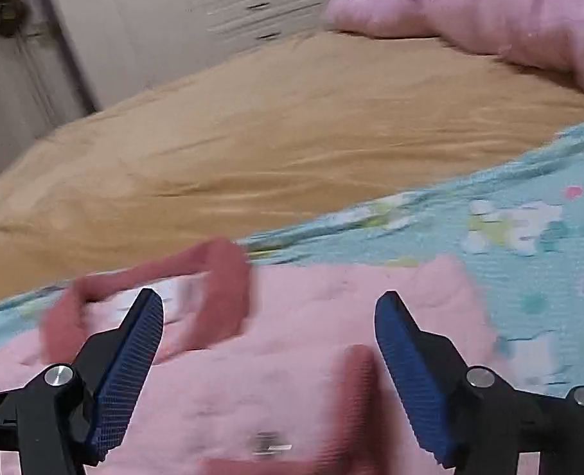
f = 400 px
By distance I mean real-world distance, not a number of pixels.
Quick check: how far is the spot at (503, 145) from the spot at (563, 83)? Roughly is fine.
Answer:
30 centimetres
How far from the camera would you say the spot at (101, 387) is? Roughly is fine.
Answer:
7 centimetres
Work out how far the spot at (503, 145) is from the camera's viewpoint. Roughly is fine.
Answer:
47 centimetres
Along the viewing direction, how far away is the spot at (335, 177)? Roughly is fine.
Answer:
52 centimetres
Depth-wise, the spot at (563, 83) or the spot at (1, 163): which comes first?
Answer:
the spot at (563, 83)
